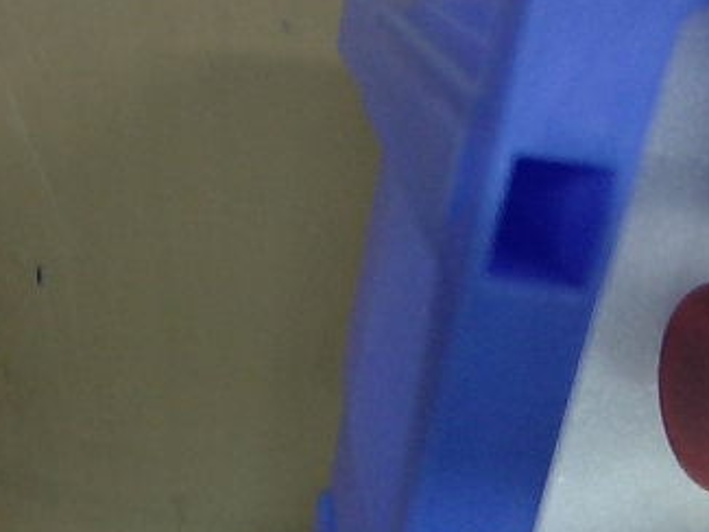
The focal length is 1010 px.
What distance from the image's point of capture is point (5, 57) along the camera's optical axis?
0.874 ft

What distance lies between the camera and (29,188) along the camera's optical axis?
11.05 inches

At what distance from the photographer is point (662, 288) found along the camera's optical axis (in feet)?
0.82

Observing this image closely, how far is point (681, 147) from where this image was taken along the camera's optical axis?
23.8cm

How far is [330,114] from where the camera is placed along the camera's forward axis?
0.893 ft

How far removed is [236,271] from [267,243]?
13 mm

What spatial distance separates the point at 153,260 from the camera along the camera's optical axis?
29.0 centimetres

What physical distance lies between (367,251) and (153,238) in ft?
0.20

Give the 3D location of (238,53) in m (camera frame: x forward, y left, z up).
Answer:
(0.266, 0.031, 0.056)

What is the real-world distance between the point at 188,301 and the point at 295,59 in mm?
78

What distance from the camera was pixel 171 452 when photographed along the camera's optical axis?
315 mm

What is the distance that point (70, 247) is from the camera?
28.8 cm

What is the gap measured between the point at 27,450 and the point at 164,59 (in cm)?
13.4

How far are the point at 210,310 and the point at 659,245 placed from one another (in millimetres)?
127

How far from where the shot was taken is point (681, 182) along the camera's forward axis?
9.49 inches

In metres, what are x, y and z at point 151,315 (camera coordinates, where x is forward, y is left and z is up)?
(0.296, 0.060, -0.015)

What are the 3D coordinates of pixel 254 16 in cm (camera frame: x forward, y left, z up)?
(26.2, 2.6, 6.5)
